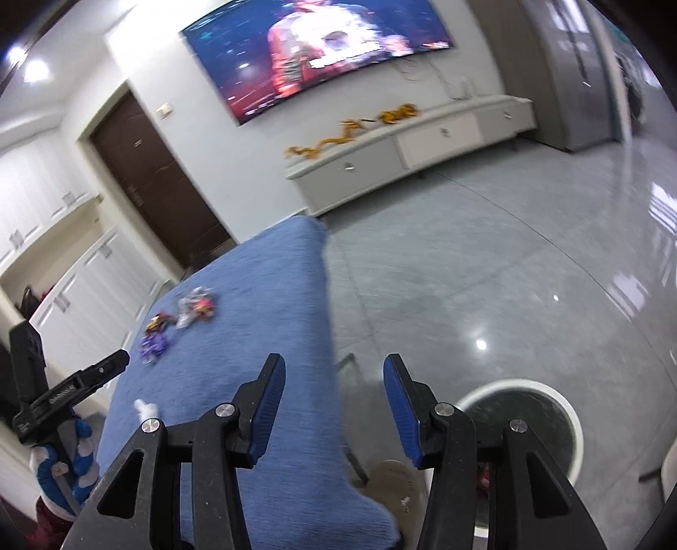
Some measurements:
Please estimate how far the white TV cabinet located at x=406, y=148 lies from point x=290, y=97. Round it. Tell me briefly.
Looks like 30 inches.
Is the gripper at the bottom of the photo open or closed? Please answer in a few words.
It is open
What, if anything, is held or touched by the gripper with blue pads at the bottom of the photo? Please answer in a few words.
Nothing
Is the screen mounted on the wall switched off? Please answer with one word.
No
